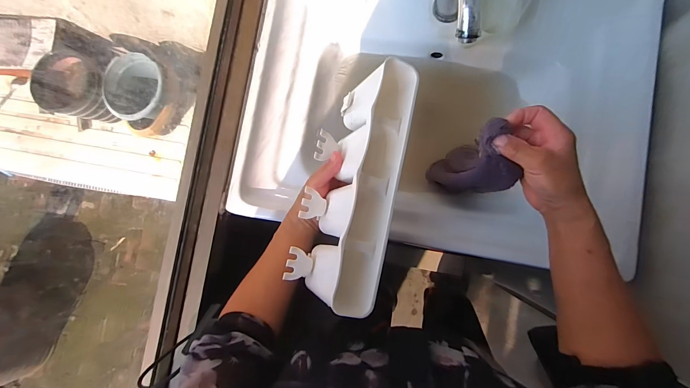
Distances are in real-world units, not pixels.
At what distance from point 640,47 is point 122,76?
125.7 cm

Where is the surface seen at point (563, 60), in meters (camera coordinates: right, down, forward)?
(0.361, -0.220, 0.537)

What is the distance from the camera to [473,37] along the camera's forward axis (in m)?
0.43

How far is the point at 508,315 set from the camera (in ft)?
4.07

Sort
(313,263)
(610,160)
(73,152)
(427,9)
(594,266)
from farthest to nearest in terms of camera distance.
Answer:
(73,152) → (427,9) → (610,160) → (313,263) → (594,266)

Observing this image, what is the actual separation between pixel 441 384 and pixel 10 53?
1484 millimetres

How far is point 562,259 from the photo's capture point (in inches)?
13.41

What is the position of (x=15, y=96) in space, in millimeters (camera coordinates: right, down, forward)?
(-1264, -374, 1246)

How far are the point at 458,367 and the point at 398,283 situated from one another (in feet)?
3.24

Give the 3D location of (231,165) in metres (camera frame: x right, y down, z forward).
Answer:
(-0.182, -0.046, 0.521)

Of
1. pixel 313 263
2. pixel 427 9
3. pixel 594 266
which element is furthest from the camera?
pixel 427 9

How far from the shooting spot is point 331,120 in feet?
2.01

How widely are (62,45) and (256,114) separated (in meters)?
1.01

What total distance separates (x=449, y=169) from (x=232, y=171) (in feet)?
1.18

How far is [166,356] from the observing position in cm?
47.8

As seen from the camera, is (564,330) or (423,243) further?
(423,243)

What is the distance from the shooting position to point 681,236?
40.6cm

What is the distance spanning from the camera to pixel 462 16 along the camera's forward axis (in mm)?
423

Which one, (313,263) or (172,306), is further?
(172,306)

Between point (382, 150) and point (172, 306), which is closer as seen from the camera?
point (382, 150)

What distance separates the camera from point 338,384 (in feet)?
0.95

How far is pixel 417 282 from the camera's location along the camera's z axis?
1315mm

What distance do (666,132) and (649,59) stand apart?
11.0cm
